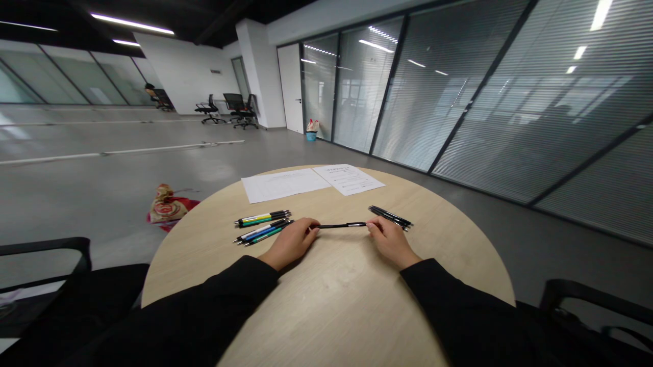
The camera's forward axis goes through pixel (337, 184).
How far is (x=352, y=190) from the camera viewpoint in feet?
2.081

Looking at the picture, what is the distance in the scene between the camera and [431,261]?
1.062 feet

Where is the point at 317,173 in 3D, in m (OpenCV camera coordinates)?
(-0.093, -0.065, 0.743)

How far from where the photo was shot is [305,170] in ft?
2.528

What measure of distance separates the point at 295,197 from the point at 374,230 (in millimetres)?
319

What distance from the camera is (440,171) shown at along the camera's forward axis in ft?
8.367

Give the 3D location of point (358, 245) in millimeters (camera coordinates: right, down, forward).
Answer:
(51, 203, 409)

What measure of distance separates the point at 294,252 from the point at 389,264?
0.215 m

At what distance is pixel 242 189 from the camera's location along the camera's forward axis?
0.584 metres

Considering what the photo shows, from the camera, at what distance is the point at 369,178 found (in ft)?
2.445

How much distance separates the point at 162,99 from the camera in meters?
6.490

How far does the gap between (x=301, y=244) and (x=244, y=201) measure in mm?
311

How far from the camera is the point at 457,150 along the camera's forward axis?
270.8 centimetres

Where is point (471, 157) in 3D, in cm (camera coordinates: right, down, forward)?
(219.0, -58.1, 268.6)

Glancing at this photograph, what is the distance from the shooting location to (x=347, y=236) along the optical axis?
432mm
